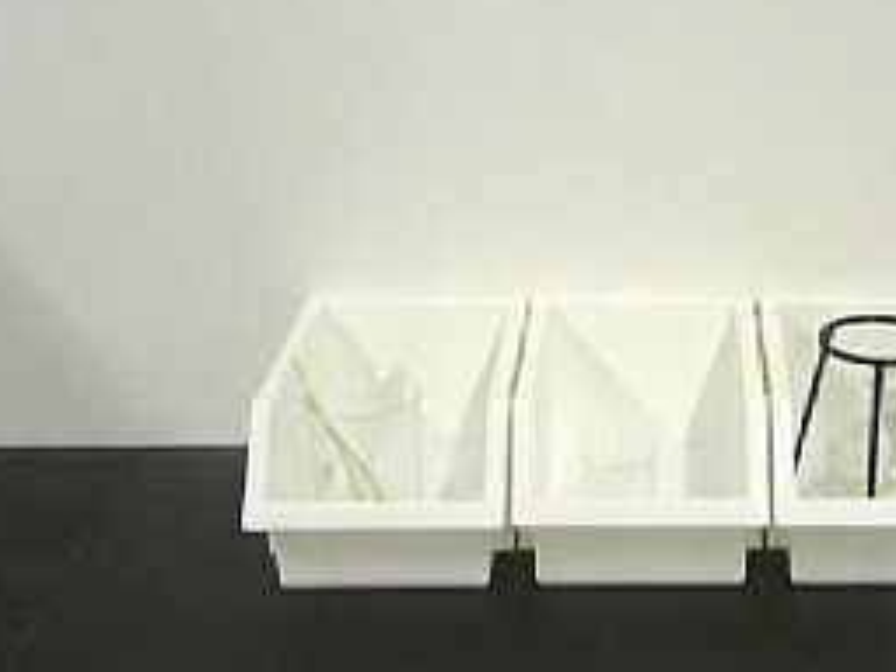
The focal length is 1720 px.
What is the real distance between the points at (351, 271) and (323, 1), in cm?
18.2
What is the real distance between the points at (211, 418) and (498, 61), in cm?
33.3
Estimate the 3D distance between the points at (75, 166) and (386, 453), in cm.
29.0
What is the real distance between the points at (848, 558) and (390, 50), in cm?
45.2
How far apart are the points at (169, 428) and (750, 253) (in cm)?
43.6
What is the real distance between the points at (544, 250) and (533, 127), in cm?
8.6
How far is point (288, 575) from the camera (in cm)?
106.1
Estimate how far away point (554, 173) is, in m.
1.178
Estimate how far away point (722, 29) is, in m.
1.133
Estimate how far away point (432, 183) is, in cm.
117.8
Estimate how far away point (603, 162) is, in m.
1.175
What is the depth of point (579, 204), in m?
1.187
